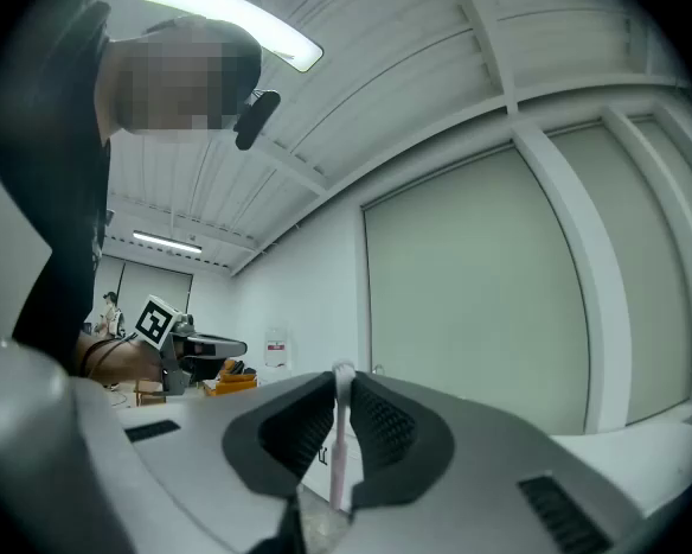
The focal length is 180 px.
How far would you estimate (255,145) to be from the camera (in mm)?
1218

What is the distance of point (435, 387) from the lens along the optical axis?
1.036 m

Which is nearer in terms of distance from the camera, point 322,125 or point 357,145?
point 322,125

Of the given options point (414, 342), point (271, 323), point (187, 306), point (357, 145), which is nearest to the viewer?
point (414, 342)

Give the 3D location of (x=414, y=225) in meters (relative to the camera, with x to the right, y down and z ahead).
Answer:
(0.582, -0.438, 1.457)

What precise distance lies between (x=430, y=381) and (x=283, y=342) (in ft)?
5.212

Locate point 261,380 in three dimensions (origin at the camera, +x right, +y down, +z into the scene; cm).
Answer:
(-98.2, 119.5, 177.6)

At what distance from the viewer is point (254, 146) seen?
1208mm

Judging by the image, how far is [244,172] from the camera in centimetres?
165.6

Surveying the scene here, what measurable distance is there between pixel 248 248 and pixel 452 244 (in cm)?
304.7

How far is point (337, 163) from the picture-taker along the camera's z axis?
5.462 feet

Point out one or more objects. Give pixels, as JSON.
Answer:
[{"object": "pink toothbrush", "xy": [339, 457]}]

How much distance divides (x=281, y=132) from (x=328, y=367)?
215.4 cm

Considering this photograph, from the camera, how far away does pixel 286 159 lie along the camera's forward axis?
145.2 centimetres

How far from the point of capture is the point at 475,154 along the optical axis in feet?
3.759

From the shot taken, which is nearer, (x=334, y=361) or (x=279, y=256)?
(x=334, y=361)

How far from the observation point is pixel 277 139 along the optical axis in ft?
4.442

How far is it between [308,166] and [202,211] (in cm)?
177.4
